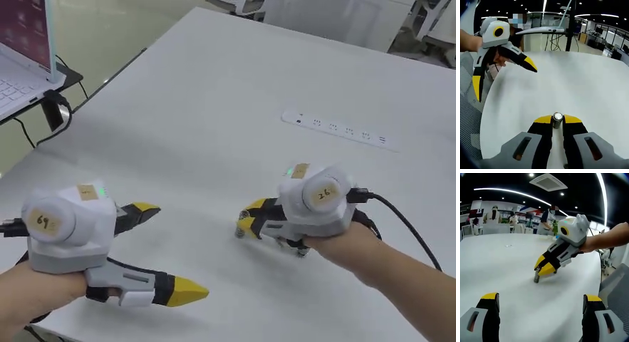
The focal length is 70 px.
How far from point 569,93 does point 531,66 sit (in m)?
0.130

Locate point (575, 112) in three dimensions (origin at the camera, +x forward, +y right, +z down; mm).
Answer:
(162, 75, 70)

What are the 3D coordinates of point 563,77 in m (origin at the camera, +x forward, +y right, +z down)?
(0.255, 0.066, -0.023)

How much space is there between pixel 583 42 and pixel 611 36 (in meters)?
2.292

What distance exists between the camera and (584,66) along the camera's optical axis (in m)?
0.321

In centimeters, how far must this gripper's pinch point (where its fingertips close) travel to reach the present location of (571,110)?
6.1

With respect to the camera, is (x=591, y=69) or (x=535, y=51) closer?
(x=591, y=69)

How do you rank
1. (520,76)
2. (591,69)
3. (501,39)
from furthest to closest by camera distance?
(591,69) > (520,76) > (501,39)

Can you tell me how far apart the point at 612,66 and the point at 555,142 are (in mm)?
586

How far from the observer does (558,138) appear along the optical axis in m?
0.121

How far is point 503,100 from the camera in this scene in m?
0.188

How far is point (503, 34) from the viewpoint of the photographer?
13.0 centimetres

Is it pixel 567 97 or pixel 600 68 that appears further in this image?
pixel 600 68

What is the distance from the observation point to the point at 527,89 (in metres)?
0.216

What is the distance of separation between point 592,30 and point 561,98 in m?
5.606

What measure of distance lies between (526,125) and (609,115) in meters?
0.226

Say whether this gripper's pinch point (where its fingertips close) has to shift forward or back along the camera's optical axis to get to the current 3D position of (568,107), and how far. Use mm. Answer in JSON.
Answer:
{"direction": "forward", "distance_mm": 48}

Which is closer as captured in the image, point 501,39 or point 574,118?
point 574,118

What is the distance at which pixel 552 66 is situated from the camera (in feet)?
1.023

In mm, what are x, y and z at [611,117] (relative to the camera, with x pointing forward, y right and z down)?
(133, 189, 99)

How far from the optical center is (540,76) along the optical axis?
0.852ft

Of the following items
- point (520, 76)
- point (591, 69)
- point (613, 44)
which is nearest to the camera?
point (520, 76)

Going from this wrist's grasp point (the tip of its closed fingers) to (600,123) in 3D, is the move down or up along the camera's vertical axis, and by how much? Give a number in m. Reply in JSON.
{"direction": "down", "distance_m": 0.042}

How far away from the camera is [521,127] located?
0.458 ft

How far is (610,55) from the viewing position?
284.2 centimetres

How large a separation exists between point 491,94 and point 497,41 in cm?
15.9

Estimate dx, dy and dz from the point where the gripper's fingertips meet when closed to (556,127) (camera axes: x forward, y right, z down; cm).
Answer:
(0.6, 0.0, 2.5)
